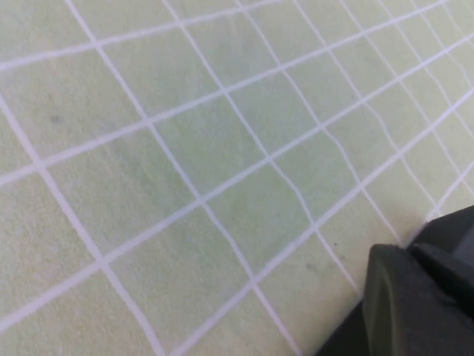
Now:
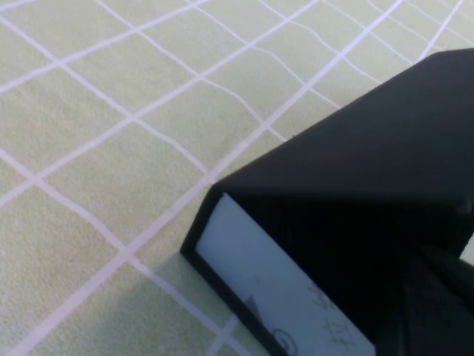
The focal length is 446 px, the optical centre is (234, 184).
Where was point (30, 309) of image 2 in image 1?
out of view
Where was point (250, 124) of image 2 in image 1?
[301, 224]
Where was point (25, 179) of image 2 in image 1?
[97, 261]
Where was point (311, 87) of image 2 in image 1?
[364, 188]
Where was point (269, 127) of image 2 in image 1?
[317, 229]
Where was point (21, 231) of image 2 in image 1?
[84, 323]
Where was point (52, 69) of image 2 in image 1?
[141, 129]
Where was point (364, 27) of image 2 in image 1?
[428, 122]
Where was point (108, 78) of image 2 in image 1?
[189, 149]
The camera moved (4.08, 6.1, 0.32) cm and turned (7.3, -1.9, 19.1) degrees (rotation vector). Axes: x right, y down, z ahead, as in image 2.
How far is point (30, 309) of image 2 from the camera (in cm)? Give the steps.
Same point in image 1: out of view, so can't triangulate
Estimated depth ~ 12.3 cm
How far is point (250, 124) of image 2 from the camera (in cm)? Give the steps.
Same point in image 1: (301, 224)
Lens distortion: small
Without the rotation = (301, 224) rotated by (-7.3, 1.9, -19.1) degrees = (336, 254)
Shift in y = 254 - 124 = 130 px
Pixels from centre = 254 - 184 = 70 px
Depth = (focal length * move down - pixels from centre * move ahead) / shift = (446 * 6.1 - 70 * 0.32) / 130 = (2720.6 - 22.4) / 130 = 2698.2 / 130 = 20.8 cm
